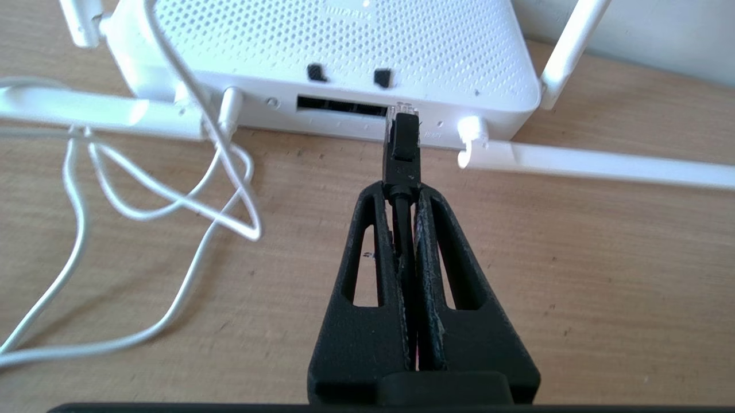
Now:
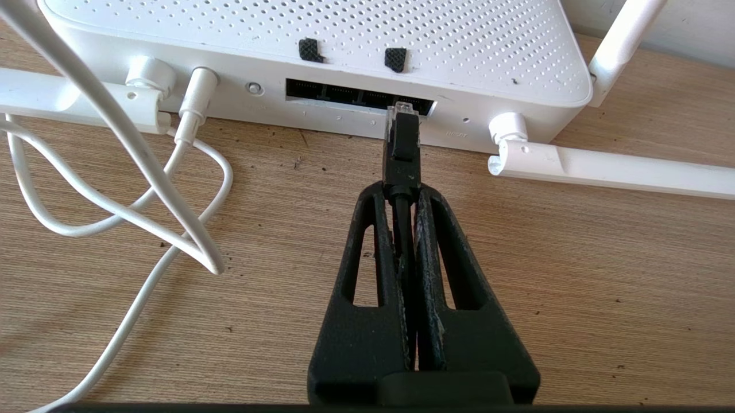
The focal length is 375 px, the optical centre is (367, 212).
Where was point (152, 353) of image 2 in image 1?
[208, 304]
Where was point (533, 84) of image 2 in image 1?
[492, 94]
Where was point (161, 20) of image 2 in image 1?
[201, 53]
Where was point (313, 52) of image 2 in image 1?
[319, 74]
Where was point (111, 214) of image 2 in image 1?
[172, 202]
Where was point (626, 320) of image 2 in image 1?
[567, 277]
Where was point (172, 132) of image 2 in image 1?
[212, 138]
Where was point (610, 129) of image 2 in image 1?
[562, 126]
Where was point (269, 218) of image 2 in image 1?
[287, 204]
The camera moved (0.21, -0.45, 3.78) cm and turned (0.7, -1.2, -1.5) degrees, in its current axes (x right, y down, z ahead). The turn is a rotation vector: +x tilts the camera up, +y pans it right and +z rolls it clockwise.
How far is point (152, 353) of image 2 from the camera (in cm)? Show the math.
In image 1: (208, 304)
Lens distortion: small
Without the rotation = (208, 304) rotated by (-0.7, 1.2, 1.5) degrees = (214, 304)
Parallax in x = 214 - 152 = 62 px
Pixels from centre = 214 - 367 = -153 px
Depth = (focal length * move right - pixels from centre * move ahead) / parallax = (375 * 0.21 - (-153) * 3.78) / 62 = (78.75 - (-578.34)) / 62 = 657.09 / 62 = 10.6 cm
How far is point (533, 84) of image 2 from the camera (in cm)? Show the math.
In image 1: (492, 94)
Lens distortion: small
Without the rotation = (492, 94) rotated by (-0.7, 1.2, 1.5) degrees = (503, 102)
Parallax in x = 503 - 533 = -30 px
Pixels from centre = 503 - 367 = 136 px
Depth = (focal length * move right - pixels from centre * move ahead) / parallax = (375 * 0.21 - 136 * 3.78) / (-30) = (78.75 - 514.08) / (-30) = -435.33 / (-30) = 14.5 cm
